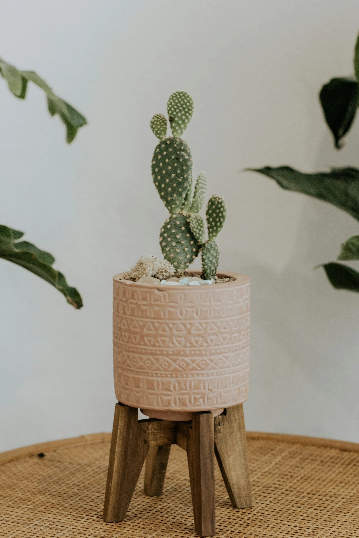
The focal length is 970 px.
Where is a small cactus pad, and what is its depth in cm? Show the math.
Position in the image: (172, 171)
Edge pixels: (170, 137), (173, 212)
Size in the image = √((173 − 170)² + (212 − 137)²) = 75 px
Physical size ≈ 7.1 cm
Distance from the camera = focal length × physical size ÷ size in the image = 970 × 7.1 ÷ 75 = 91.8 cm
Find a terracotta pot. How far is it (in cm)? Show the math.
Position in the image: (181, 346)
Edge pixels: (113, 369), (248, 323)
Size in the image = √((248 − 113)² + (369 − 323)²) = 143 px
Physical size ≈ 12.7 cm
Distance from the camera = focal length × physical size ÷ size in the image = 970 × 12.7 ÷ 143 = 86.1 cm
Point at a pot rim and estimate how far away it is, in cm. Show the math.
Position in the image: (189, 288)
Edge pixels: (114, 282), (250, 280)
Size in the image = √((250 − 114)² + (282 − 280)²) = 136 px
Physical size ≈ 12.7 cm
Distance from the camera = focal length × physical size ÷ size in the image = 970 × 12.7 ÷ 136 = 90.6 cm
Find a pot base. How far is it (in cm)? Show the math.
Position in the image: (174, 414)
Edge pixels: (141, 412), (223, 411)
Size in the image = √((223 − 141)² + (412 − 411)²) = 82 px
Physical size ≈ 7.4 cm
Distance from the camera = focal length × physical size ÷ size in the image = 970 × 7.4 ÷ 82 = 87.5 cm
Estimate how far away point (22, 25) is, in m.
1.164
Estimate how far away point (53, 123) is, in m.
1.200
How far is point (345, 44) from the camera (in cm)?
118.3
